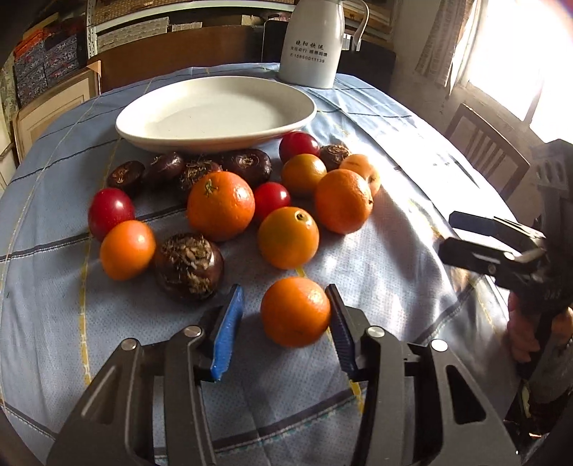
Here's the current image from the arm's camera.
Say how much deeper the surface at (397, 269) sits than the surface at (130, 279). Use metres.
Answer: 0.032
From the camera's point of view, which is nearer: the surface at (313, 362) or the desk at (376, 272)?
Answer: surface at (313, 362)
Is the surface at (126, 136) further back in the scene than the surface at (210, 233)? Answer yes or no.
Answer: Yes
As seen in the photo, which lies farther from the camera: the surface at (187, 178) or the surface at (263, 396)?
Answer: surface at (187, 178)
